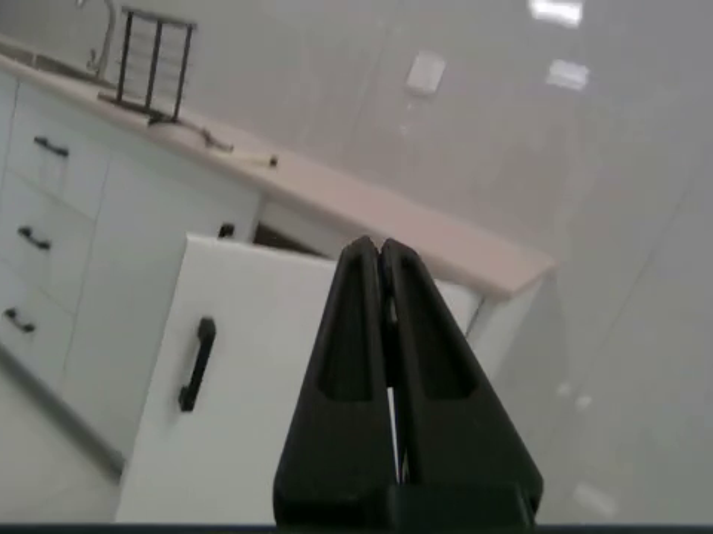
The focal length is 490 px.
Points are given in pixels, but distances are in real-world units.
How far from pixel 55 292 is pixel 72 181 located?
29.4 centimetres

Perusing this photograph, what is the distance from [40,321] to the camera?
1.26m

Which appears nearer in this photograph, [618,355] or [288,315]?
[288,315]

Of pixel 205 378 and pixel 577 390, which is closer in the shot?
pixel 205 378

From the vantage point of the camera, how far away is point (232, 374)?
1.623 feet

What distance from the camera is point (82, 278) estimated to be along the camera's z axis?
44.48 inches

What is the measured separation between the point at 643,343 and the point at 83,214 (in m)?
1.29

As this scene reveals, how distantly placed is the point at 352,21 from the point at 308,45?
6.31 inches

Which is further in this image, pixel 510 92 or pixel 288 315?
pixel 510 92

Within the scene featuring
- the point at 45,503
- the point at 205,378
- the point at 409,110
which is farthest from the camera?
the point at 409,110

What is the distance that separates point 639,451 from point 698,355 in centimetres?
25.4

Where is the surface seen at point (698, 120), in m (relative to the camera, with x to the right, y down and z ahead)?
(0.686, -0.293, 0.986)

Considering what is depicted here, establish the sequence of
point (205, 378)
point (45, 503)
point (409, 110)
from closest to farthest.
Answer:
point (205, 378) < point (45, 503) < point (409, 110)

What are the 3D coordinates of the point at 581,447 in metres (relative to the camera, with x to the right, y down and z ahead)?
(0.532, 0.428, 1.158)

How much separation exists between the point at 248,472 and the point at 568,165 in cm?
95.4

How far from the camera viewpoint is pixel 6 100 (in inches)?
50.81

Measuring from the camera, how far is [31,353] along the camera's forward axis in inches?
51.67

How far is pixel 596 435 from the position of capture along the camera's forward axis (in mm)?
1140

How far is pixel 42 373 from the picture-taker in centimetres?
128.2

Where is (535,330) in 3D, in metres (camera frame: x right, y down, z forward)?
(0.433, 0.155, 1.188)

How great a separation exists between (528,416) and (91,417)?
42.02 inches

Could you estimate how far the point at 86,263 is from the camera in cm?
111.2

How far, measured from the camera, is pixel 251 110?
5.188 feet
